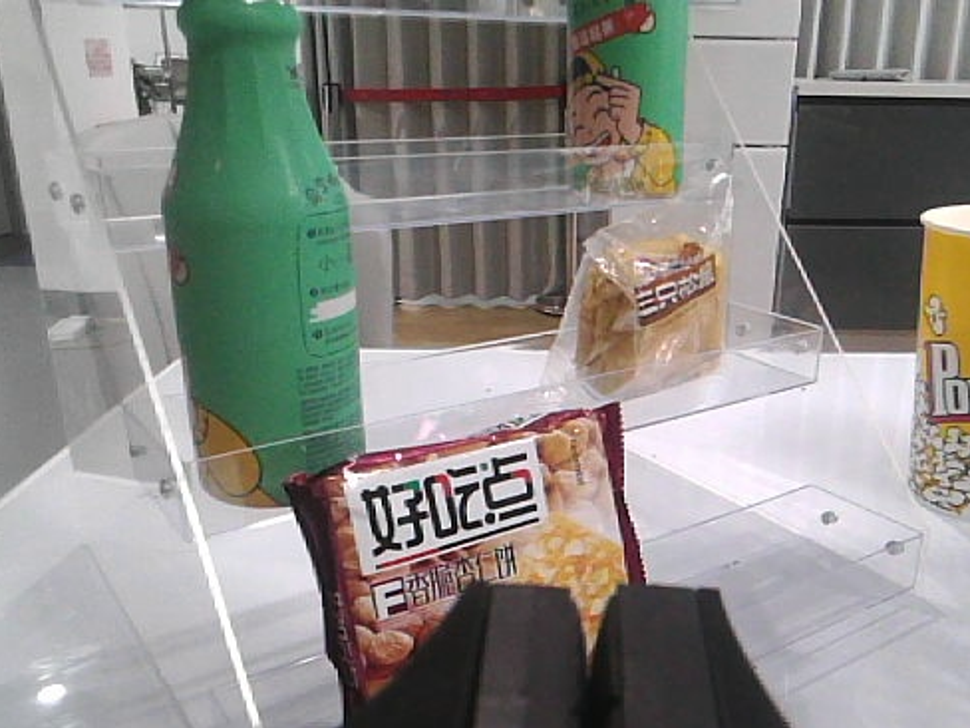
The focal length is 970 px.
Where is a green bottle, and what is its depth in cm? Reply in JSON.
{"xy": [261, 261], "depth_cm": 34.4}
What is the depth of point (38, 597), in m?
0.503
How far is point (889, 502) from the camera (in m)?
0.630
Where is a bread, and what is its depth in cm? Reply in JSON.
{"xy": [650, 299], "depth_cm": 45.6}
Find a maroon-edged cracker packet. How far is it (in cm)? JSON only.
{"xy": [478, 547], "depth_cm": 37.0}
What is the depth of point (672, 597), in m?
0.111
